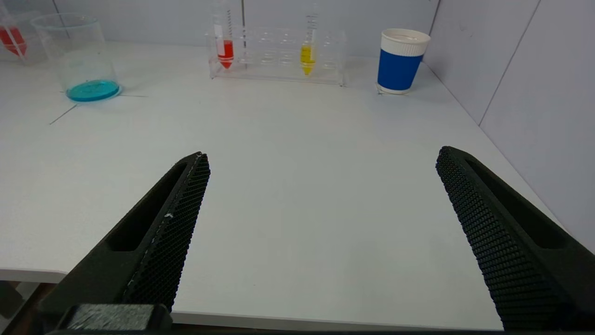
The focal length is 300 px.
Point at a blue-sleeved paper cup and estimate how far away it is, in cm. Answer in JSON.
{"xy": [403, 43], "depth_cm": 45.7}
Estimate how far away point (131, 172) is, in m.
0.32
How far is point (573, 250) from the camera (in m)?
0.07
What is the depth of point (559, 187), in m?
0.30
